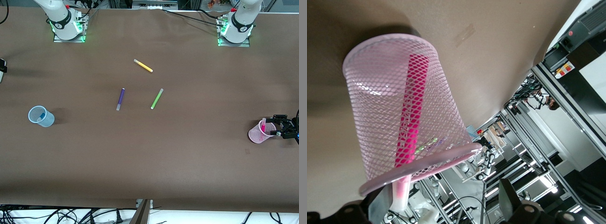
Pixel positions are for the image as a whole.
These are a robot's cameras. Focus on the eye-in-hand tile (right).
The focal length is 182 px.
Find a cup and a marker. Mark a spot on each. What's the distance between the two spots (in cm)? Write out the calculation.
Cup: at (377, 88), depth ≈ 13.0 cm
Marker: at (412, 112), depth ≈ 12.6 cm
Difference in the image plane ≈ 3.1 cm
Depth difference = 13.0 - 12.6 = 0.4 cm
Total distance = √(difference in the image plane² + depth difference²) = √(3.1² + 0.4²) = 3.1 cm
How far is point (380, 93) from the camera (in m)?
0.129
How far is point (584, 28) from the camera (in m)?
0.538
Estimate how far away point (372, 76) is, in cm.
13.1
